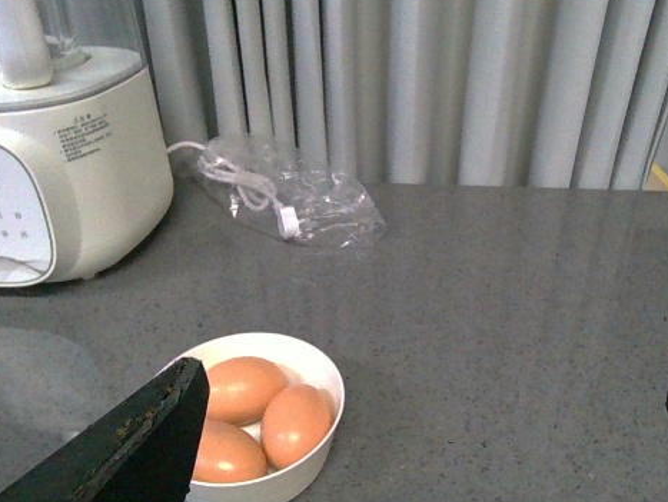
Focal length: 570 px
### Can you estimate how far the surface at (168, 16) is from the surface at (272, 371)? Use m. Format: JSON
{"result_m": 0.434}

### Taking depth into account, what's the distance between the surface at (447, 56) and the surface at (103, 494)? Use m. Format: JSON
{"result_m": 0.646}

### Given the surface at (272, 371) and the surface at (168, 16), return the one closer to the camera. Format: JSON
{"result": "surface at (272, 371)"}

### camera to the surface at (103, 92) distance pls
Use m. Format: JSON
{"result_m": 0.484}

